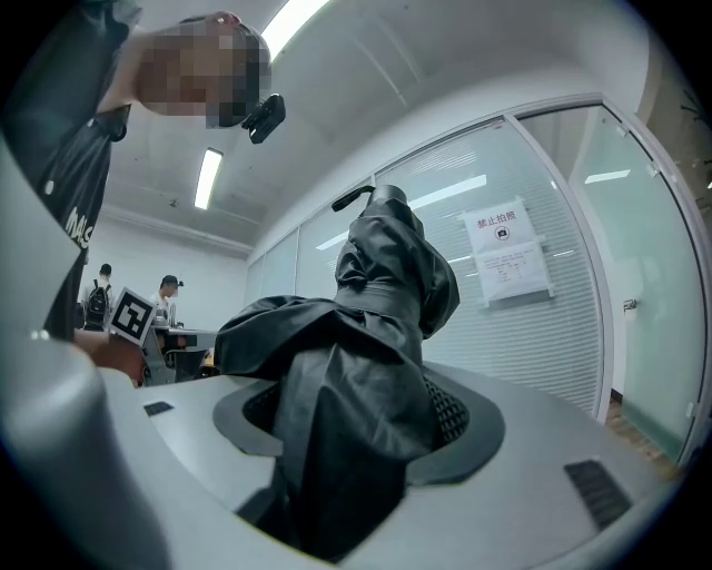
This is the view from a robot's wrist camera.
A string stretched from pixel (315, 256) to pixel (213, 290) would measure 273.4 cm.
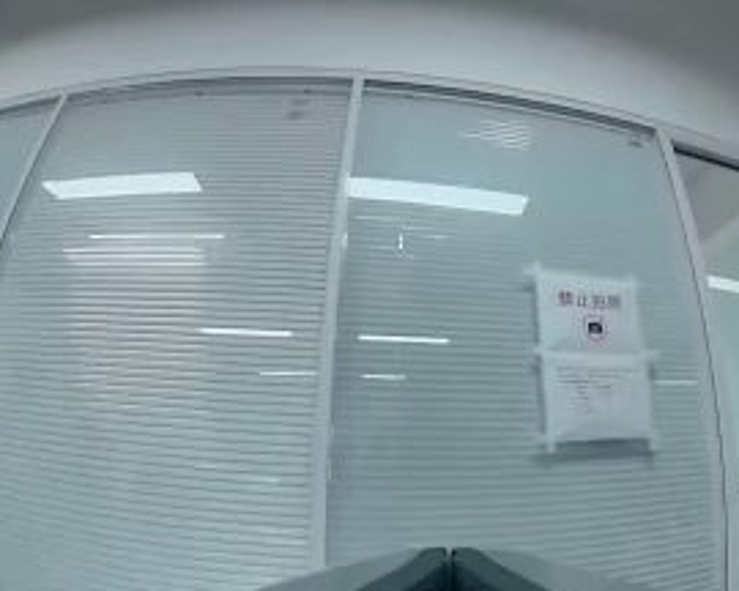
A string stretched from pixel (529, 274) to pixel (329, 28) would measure 114.6 cm.
